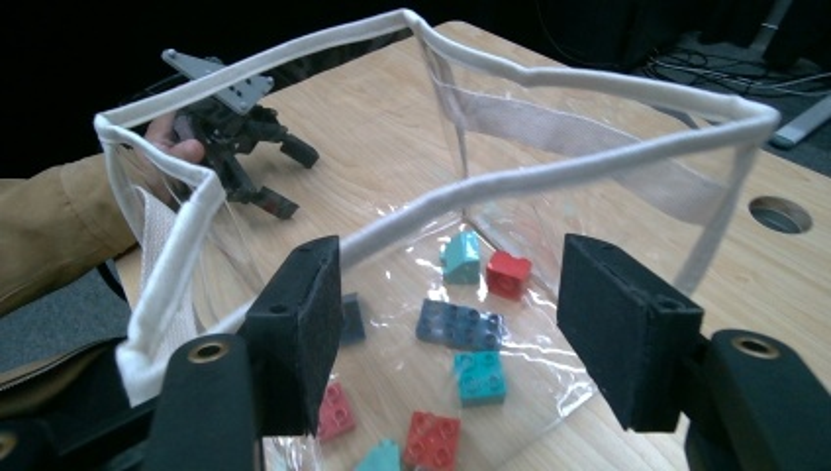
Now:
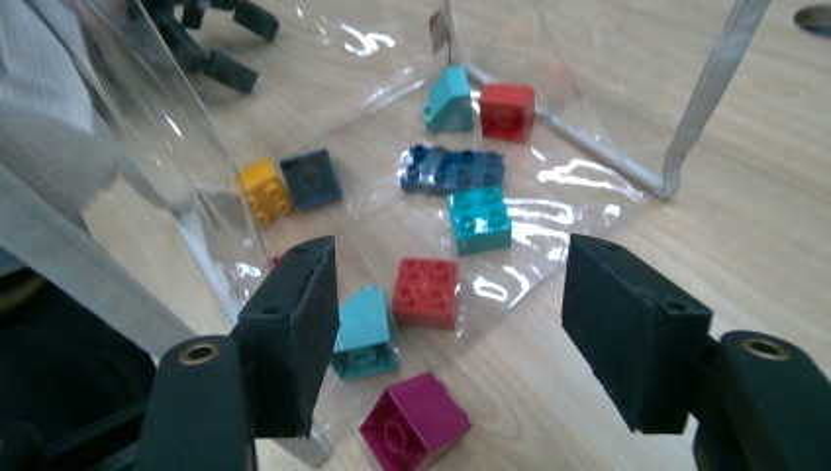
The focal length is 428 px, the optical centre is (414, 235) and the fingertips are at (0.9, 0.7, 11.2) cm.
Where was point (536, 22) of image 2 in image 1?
[534, 215]
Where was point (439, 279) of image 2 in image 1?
[444, 437]
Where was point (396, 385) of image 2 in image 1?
out of view
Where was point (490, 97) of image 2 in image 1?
[495, 266]
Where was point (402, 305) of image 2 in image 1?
[413, 459]
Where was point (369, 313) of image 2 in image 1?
[386, 467]
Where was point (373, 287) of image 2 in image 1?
[391, 443]
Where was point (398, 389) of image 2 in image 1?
out of view
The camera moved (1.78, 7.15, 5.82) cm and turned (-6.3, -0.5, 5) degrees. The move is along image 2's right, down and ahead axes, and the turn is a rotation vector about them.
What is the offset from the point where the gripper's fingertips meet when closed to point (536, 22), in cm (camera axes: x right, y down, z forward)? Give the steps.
Same point in image 1: (534, 215)
Lens distortion: small
With the camera's turn undone = (534, 215) rotated by (6.3, 0.5, -5) degrees = (535, 157)
Disparity in y = 157 - 22 = 135 px
Pixels from centre = 157 - 235 = -78 px
Depth = (focal length * move down - pixels from centre * move ahead) / disparity = (428 * 7.15 - (-78) * 5.82) / 135 = (3060.2 - (-453.96)) / 135 = 3514.16 / 135 = 26.0 cm
Right of the camera: about 7.4 cm
Down from the camera: about -13.1 cm
From the fingertips = (right, down, depth) - fingertips = (7.4, -13.1, 26.0) - (0.9, 0.7, 11.2) = (6.5, -13.8, 14.8) cm
Between the fingers? no
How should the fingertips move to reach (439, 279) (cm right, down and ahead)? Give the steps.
Same point in image 1: (444, 437)
Lens distortion: small
With the camera's turn undone = (444, 437) rotated by (6.3, 0.5, -5) degrees = (461, 379)
Disparity in y = 379 - 279 = 100 px
Pixels from centre = 379 - 235 = 144 px
Depth = (focal length * move down - pixels from centre * move ahead) / disparity = (428 * 7.15 - 144 * 5.82) / 100 = (3060.2 - 838.08) / 100 = 2222.12 / 100 = 22.2 cm
Right of the camera = (x - centre x) * depth / focal length = (439 - 414) * 22.2 / 428 = 1.3 cm
Down from the camera = (y - centre y) * depth / focal length = (279 - 235) * 22.2 / 428 = 2.3 cm
From the fingertips = (right, down, depth) - fingertips = (1.3, 2.3, 22.2) - (0.9, 0.7, 11.2) = (0.4, 1.6, 11.0) cm
Between the fingers? no
